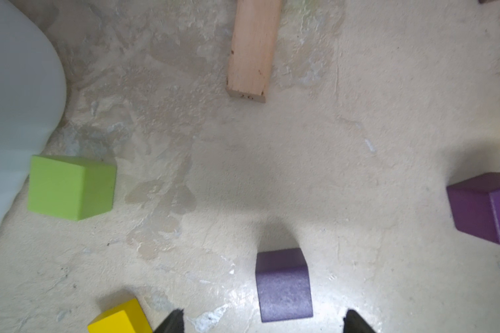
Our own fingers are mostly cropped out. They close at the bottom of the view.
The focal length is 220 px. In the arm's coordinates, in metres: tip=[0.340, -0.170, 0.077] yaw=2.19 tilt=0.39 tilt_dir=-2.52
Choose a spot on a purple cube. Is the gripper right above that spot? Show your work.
Purple cube: at (283, 283)
Spot straight below the gripper: (265, 284)
Error right in the picture ≈ 0.010 m
Error up in the picture ≈ 0.000 m
Picture right, in the arm's axes = (cos(yaw), sin(yaw)) = (cos(2.19), sin(2.19)) = (-0.580, 0.814)
Picture up, in the arm's axes = (-sin(yaw), cos(yaw)) = (-0.814, -0.580)
Move = error right × picture right + error up × picture up = 0.010 × (-0.580, 0.814) + 0.000 × (-0.814, -0.580) = (-0.006, 0.008) m
Target = tip + move = (0.340, -0.170) + (-0.006, 0.008) = (0.334, -0.162) m
Length of the move = √((-0.006)² + 0.008²) = 0.010 m
Lined up (within 0.02 m)? 0.010 < 0.02, so yes
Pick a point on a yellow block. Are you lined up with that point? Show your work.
Yellow block: at (119, 329)
Spot straight below the gripper: (265, 284)
Error right in the picture ≈ -0.097 m
Error up in the picture ≈ -0.038 m
Picture right, in the arm's axes = (cos(yaw), sin(yaw)) = (cos(2.19), sin(2.19)) = (-0.580, 0.814)
Picture up, in the arm's axes = (-sin(yaw), cos(yaw)) = (-0.814, -0.580)
Move = error right × picture right + error up × picture up = -0.097 × (-0.580, 0.814) + (-0.038) × (-0.814, -0.580) = (0.087, -0.057) m
Target = tip + move = (0.340, -0.170) + (0.087, -0.057) = (0.427, -0.227) m
Length of the move = √(0.087² + (-0.057)²) = 0.104 m
Lined up (within 0.02 m)? 0.104 ≥ 0.02, so no
